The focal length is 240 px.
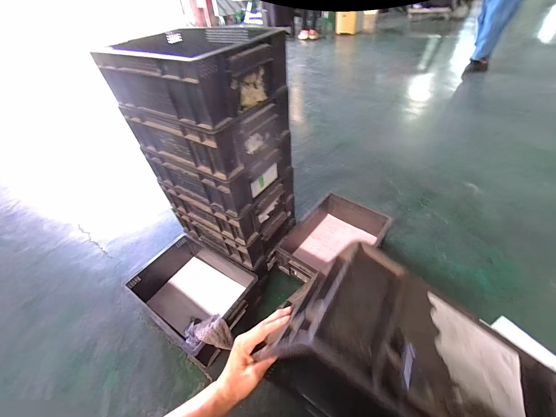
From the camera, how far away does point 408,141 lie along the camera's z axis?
1.527 m

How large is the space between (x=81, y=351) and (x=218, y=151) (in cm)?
73.7

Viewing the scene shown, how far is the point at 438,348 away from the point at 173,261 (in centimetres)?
81.0

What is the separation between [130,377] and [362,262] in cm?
74.6

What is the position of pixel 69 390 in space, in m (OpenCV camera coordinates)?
(-0.532, 0.465, 0.621)

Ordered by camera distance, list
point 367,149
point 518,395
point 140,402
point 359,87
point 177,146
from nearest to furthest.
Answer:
point 518,395
point 177,146
point 140,402
point 367,149
point 359,87

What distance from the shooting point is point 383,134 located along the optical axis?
5.173 ft

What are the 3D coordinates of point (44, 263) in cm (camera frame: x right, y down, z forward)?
(-93.2, 21.8, 96.9)

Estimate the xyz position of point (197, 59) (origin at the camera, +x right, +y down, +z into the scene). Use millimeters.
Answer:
(-119, -219, 356)

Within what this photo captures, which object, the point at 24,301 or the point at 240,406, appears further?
the point at 24,301

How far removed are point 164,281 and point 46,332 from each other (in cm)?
38.1

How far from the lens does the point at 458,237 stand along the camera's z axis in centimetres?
85.5

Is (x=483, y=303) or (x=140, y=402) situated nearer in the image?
(x=140, y=402)

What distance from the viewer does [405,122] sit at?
1.666 m

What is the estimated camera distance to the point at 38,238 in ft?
3.680

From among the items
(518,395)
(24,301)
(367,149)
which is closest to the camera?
(518,395)

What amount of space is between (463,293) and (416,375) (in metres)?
0.755

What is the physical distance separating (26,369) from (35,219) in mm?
824

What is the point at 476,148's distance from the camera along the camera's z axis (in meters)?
1.326

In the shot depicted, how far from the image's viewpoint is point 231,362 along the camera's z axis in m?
0.346

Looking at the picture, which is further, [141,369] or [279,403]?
[141,369]

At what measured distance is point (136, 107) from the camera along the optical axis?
0.530 m

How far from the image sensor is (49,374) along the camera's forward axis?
663mm
